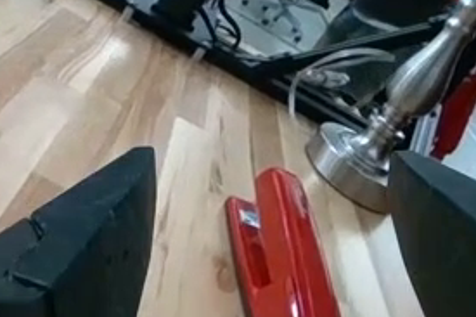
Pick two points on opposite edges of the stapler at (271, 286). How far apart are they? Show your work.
Real span ≈ 6.2 cm
Endpoints: (241, 294), (328, 273)
Apparent span = √((328 - 241)² + (294 - 273)²) = 89 px
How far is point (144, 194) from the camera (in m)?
0.094
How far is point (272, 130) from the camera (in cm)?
70.1
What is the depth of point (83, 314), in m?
0.068
